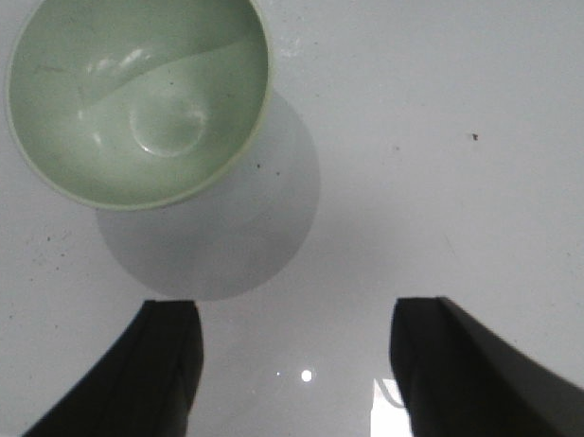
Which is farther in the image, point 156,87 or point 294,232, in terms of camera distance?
point 156,87

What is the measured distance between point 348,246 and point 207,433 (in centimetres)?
12.8

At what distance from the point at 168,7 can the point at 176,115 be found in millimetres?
62

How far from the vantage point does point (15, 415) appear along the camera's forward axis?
0.874 feet

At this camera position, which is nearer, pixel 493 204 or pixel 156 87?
pixel 493 204

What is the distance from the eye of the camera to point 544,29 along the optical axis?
0.907 ft

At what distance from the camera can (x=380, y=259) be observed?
26.3 cm

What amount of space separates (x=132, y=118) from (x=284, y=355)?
0.555ft

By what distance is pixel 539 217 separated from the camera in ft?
0.853

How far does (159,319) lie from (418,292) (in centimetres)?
18.7

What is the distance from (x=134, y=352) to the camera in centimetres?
9.1

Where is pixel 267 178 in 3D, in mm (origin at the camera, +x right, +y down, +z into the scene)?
(-15, -24, 275)

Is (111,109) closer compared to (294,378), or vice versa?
(294,378)

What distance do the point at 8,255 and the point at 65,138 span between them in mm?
81

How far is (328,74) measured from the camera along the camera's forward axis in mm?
282

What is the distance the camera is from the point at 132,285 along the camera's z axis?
27.1 cm

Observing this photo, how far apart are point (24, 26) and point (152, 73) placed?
74 mm

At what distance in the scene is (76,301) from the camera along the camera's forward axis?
27.3cm

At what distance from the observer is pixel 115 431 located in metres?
0.074

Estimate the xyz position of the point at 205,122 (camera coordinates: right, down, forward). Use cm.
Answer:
(-5.3, -5.9, 28.3)

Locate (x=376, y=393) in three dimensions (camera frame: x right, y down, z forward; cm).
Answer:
(4.5, 9.3, 25.3)
